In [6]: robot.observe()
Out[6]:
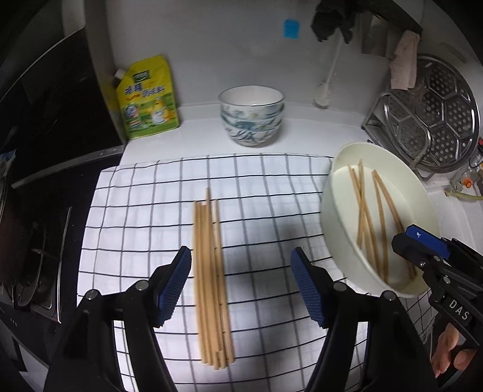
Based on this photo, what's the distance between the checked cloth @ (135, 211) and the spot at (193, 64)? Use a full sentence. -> The spot at (193, 64) lies at a distance from the checked cloth @ (135, 211) of about 12.1 inches.
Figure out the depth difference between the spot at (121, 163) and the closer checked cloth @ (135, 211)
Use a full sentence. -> The extra depth of the spot at (121, 163) over the checked cloth @ (135, 211) is 2.2 inches.
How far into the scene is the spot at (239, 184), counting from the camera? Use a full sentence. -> The estimated depth of the spot at (239, 184) from the camera is 12.0 inches.
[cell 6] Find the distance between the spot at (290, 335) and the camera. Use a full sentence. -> The photo places the spot at (290, 335) at a depth of 7.5 inches.
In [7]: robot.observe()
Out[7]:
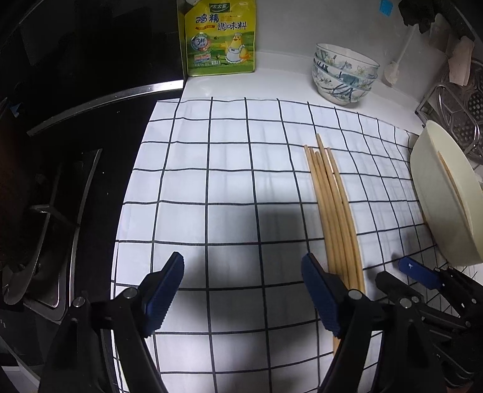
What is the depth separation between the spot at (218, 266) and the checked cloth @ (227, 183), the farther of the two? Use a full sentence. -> The checked cloth @ (227, 183) sits deeper in the scene than the spot at (218, 266), by 1.5 inches.
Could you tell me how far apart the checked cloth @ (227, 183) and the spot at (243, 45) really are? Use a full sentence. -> The distance of the checked cloth @ (227, 183) from the spot at (243, 45) is about 10.8 inches.
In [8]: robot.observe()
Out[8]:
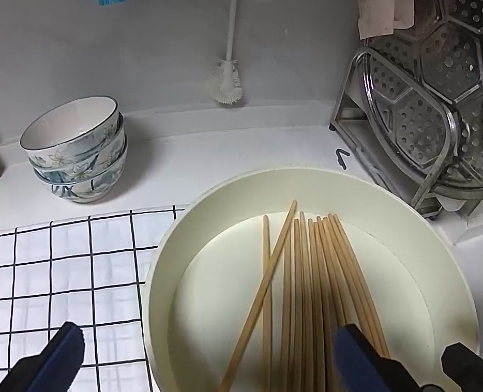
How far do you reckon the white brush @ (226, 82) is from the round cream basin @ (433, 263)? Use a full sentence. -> From the white brush @ (226, 82) to the round cream basin @ (433, 263) it is 13.2 inches.
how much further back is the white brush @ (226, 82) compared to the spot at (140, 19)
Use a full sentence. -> How much farther the white brush @ (226, 82) is than the spot at (140, 19) from the camera: 3.2 inches.
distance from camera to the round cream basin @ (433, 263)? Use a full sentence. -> The round cream basin @ (433, 263) lies at roughly 11.0 inches from the camera.
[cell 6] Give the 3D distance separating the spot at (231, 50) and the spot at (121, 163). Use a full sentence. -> The straight-line distance between the spot at (231, 50) and the spot at (121, 163) is 12.8 inches.
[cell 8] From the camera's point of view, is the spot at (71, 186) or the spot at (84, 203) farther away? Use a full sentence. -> Looking at the spot at (84, 203) and the spot at (71, 186), the one further back is the spot at (84, 203).
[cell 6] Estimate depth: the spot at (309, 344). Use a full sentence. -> Along the camera's viewing axis, the spot at (309, 344) is 7.2 inches out.
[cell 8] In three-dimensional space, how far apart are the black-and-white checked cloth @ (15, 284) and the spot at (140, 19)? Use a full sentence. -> Taking depth into account, the black-and-white checked cloth @ (15, 284) and the spot at (140, 19) are 13.4 inches apart.
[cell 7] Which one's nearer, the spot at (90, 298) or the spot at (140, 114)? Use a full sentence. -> When the spot at (90, 298) and the spot at (140, 114) are compared by distance to the camera, the closer is the spot at (90, 298).
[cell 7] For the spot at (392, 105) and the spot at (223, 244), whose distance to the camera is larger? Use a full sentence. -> Between the spot at (392, 105) and the spot at (223, 244), the object deeper in the scene is the spot at (392, 105).
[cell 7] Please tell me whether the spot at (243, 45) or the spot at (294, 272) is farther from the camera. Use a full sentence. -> Between the spot at (243, 45) and the spot at (294, 272), the more distant from the lens is the spot at (243, 45).
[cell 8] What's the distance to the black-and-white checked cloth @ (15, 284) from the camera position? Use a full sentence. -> The black-and-white checked cloth @ (15, 284) appears at a camera distance of 10.4 inches.
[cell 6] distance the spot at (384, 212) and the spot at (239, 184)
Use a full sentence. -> Measured point to point, the spot at (384, 212) and the spot at (239, 184) are 11.1 inches apart.
